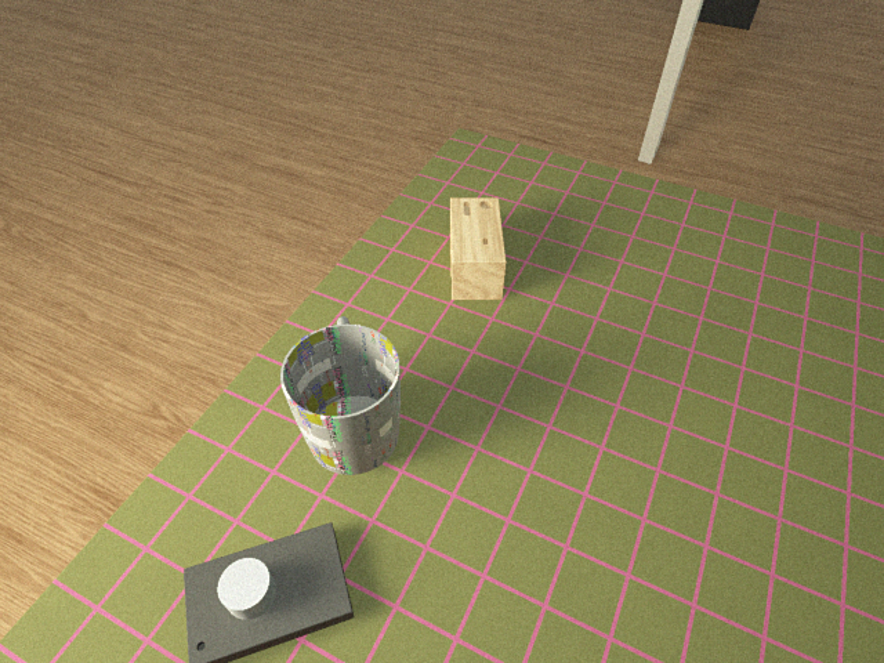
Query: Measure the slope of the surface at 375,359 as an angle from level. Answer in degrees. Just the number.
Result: 87
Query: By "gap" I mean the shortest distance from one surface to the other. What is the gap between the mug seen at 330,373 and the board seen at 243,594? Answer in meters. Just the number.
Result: 0.05
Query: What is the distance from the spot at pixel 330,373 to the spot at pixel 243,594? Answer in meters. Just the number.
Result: 0.19
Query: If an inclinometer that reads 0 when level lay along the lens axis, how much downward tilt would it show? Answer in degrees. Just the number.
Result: 49
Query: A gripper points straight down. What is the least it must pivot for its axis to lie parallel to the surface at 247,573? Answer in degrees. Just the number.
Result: 90
